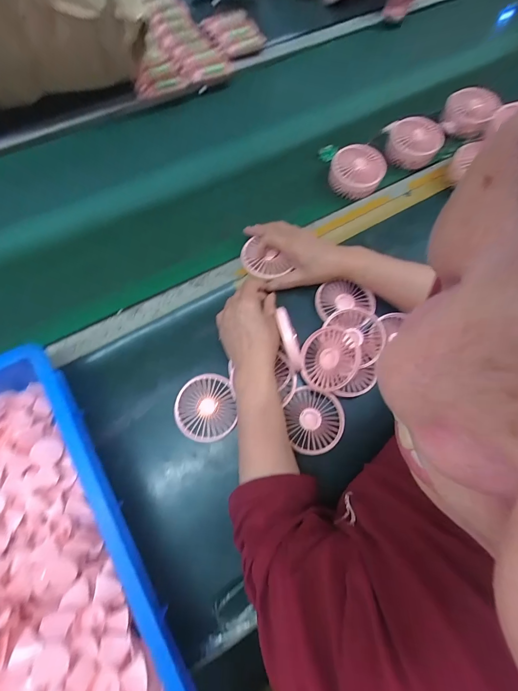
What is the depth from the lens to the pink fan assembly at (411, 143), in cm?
55.7
